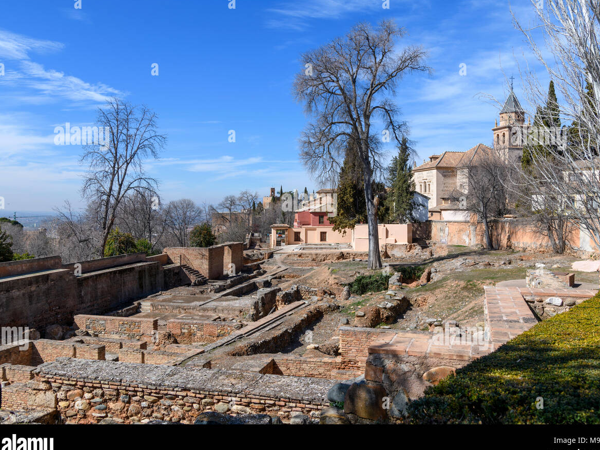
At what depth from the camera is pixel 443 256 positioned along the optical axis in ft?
78.7

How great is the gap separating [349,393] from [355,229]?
30.3 m

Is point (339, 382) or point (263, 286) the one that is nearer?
point (339, 382)

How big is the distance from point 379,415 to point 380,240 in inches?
1208

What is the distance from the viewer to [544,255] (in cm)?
2048

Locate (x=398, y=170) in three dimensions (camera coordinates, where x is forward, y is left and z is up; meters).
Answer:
(43.16, -10.82, 6.06)

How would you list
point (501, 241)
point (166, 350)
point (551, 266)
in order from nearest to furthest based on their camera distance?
point (166, 350) < point (551, 266) < point (501, 241)

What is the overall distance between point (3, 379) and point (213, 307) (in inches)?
301

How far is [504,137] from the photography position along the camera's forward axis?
5142 cm

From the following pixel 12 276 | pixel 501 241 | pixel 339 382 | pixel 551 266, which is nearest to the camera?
pixel 339 382

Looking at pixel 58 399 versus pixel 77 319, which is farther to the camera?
pixel 77 319

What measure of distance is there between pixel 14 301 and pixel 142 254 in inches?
319

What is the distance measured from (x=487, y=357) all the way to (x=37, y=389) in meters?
6.64

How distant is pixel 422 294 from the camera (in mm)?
15014

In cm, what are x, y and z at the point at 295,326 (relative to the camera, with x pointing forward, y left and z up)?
(1239, 12, -320)

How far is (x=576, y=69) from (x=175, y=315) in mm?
14735

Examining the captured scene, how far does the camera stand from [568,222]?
65.6ft

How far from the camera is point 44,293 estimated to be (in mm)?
14452

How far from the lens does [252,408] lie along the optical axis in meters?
5.19

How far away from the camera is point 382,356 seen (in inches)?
181

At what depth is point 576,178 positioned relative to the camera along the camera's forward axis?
31.3ft

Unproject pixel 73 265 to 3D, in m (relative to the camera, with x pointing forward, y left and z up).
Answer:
(16.70, 9.47, -1.67)

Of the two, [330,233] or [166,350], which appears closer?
[166,350]
